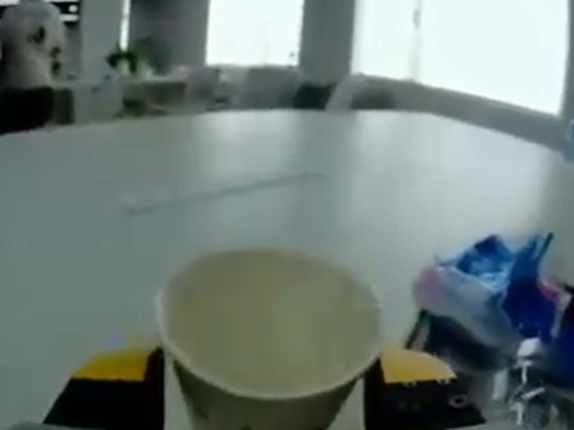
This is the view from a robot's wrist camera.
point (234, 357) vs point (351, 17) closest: Point (234, 357)
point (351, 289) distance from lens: 0.120 m
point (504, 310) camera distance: 0.155 m
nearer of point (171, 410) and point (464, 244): Point (171, 410)
